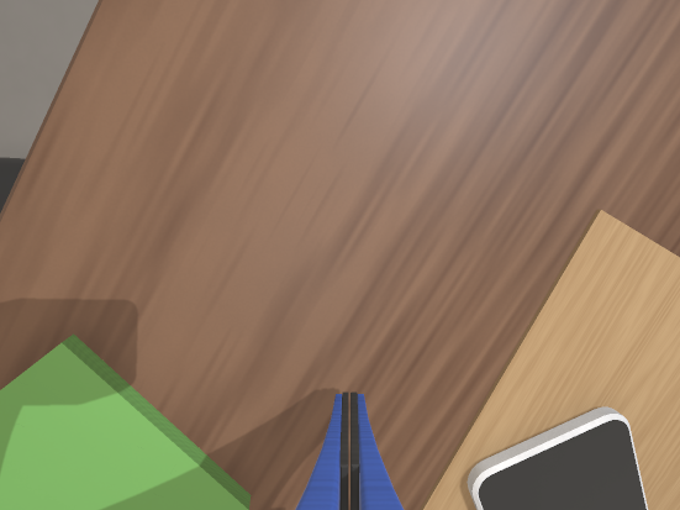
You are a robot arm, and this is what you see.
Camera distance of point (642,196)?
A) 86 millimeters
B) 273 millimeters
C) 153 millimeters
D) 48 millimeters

C)

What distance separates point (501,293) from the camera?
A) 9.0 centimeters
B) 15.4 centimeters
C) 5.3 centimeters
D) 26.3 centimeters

B)

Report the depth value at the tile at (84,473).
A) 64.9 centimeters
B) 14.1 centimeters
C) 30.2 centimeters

B)

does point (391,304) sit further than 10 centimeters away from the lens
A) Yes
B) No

A)

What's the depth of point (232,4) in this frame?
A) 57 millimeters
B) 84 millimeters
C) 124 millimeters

C)

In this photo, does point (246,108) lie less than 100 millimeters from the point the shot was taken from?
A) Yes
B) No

B)

